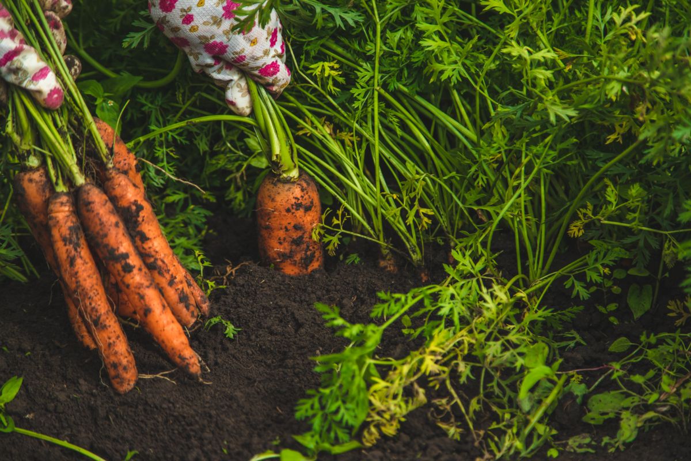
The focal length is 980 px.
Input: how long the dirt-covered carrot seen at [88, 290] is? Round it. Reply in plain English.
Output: At its longest, the dirt-covered carrot seen at [88, 290] measures roughly 16 cm.
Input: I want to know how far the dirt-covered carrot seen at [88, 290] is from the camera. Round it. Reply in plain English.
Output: The dirt-covered carrot seen at [88, 290] has a depth from the camera of 78 cm.
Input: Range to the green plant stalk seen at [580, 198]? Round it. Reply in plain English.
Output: From the viewpoint of this photo, the green plant stalk seen at [580, 198] is 79 cm away.
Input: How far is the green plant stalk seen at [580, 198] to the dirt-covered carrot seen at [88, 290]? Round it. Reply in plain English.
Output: From the green plant stalk seen at [580, 198] to the dirt-covered carrot seen at [88, 290] it is 40 cm.
